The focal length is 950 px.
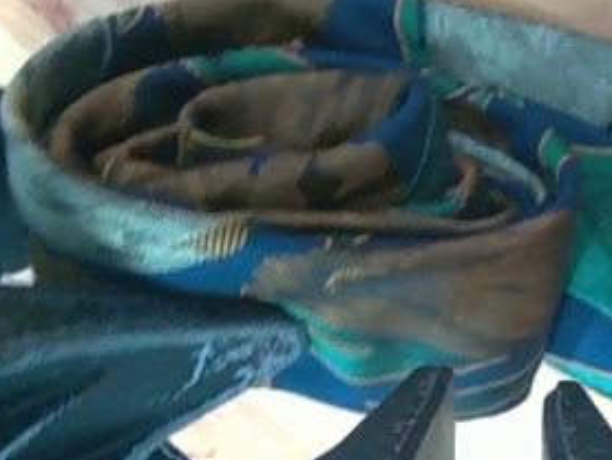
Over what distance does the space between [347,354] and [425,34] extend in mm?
57

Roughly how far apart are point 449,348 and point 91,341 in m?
0.06

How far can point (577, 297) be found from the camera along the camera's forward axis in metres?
0.16

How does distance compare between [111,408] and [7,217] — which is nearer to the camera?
[111,408]

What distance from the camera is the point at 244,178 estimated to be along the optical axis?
14.8 centimetres

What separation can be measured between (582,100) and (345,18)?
0.146ft

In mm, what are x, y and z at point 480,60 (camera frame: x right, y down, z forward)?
(30, -29, 162)

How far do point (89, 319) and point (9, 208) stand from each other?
0.143ft

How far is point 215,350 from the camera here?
0.15 m

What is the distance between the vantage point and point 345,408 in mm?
171

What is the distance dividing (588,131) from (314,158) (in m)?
0.04

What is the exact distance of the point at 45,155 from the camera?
14.5 centimetres

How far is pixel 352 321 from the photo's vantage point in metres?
0.15

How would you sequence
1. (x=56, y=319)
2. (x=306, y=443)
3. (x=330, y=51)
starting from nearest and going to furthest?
(x=56, y=319) < (x=330, y=51) < (x=306, y=443)

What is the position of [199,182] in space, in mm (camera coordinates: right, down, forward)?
(-15, -7, 148)

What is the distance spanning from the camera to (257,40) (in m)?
0.17

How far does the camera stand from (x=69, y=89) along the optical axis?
157 mm

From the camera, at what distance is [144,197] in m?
0.14

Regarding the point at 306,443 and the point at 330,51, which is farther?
the point at 306,443

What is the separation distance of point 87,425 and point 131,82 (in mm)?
53

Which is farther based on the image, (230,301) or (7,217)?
(7,217)

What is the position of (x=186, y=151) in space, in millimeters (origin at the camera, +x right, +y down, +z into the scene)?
(-17, -12, 156)

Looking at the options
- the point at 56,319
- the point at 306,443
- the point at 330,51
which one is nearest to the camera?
the point at 56,319
